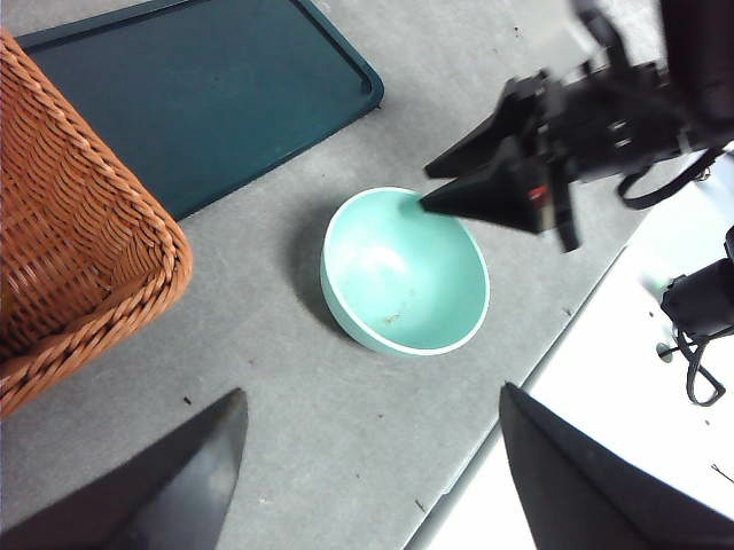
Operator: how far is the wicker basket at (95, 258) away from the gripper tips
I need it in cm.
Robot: 24.3 centimetres away.
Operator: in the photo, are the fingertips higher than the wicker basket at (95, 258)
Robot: No.
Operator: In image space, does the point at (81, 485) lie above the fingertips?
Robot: No.
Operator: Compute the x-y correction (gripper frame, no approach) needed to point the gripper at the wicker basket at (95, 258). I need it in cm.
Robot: Move 16.1 centimetres to the left and 2.5 centimetres down.
